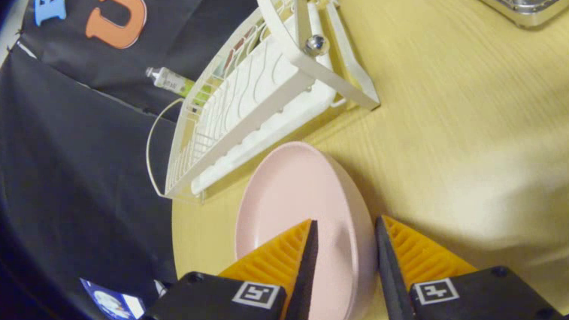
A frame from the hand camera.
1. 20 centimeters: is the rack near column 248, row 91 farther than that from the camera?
Yes
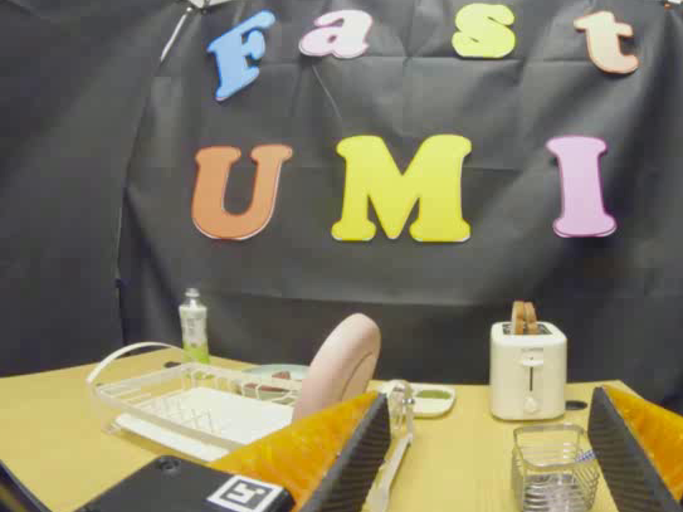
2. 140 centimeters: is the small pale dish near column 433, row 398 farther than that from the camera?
No
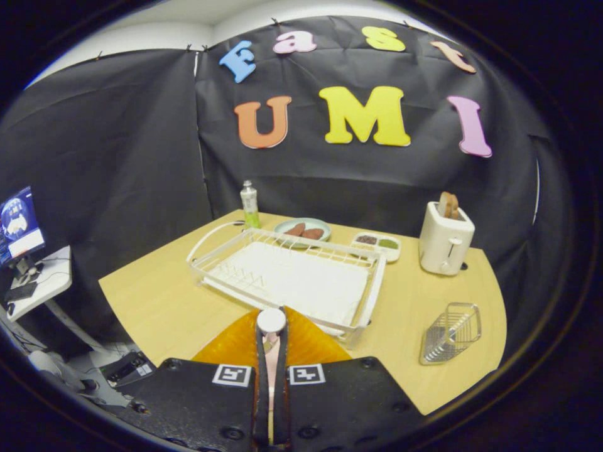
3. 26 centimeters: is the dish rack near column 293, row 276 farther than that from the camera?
Yes
